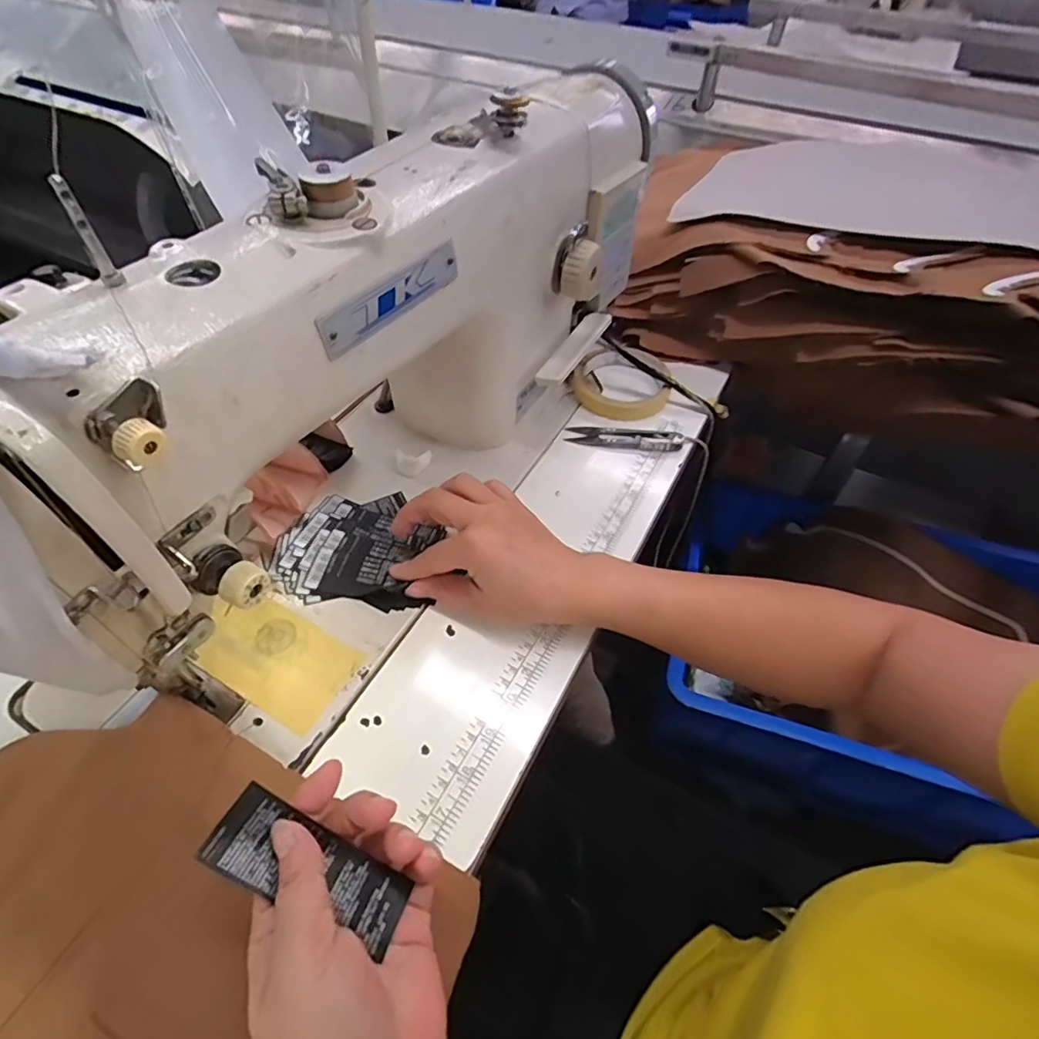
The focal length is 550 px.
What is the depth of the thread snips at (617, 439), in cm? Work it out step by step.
Endpoints: (564, 435), (684, 443)
True size ≈ 10.7 cm
Size in pixels = √((684 − 564)² + (443 − 435)²) = 120 px
Distance from the camera = focal length × true size / size in pixels = 550 × 10.7 / 120 = 49.0 cm
